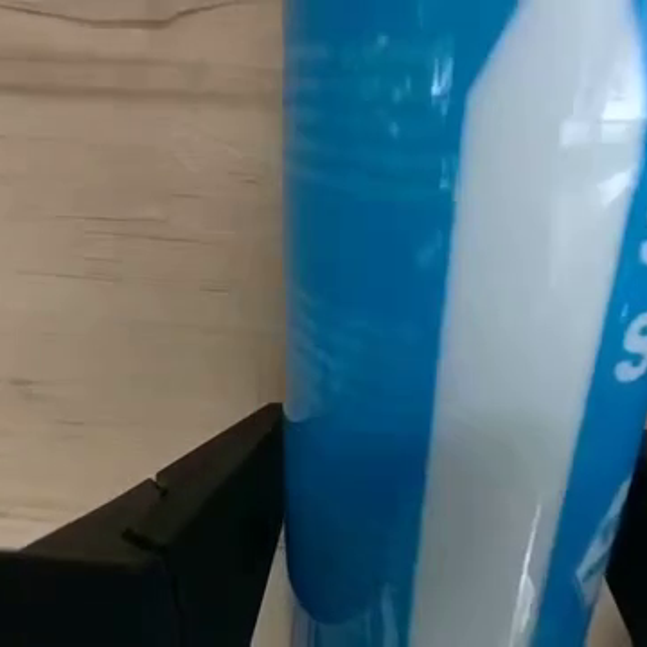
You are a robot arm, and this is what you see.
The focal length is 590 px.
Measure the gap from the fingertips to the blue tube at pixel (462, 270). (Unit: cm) 5.4
